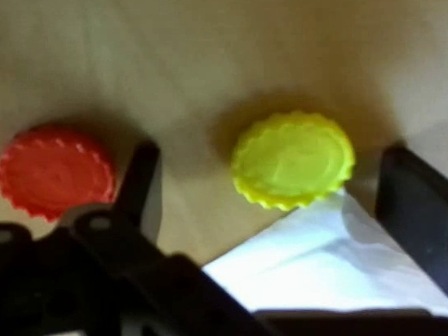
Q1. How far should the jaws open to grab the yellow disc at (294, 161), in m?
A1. That'd be about 0.032 meters.

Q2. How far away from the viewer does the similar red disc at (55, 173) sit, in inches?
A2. Close to 6.3 inches.

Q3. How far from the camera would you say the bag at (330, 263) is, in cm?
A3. It's about 17.3 centimeters away.

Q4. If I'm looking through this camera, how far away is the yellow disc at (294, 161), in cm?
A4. Estimated at 15.5 centimeters.

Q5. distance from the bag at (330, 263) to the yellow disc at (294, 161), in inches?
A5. Around 1.5 inches, point to point.

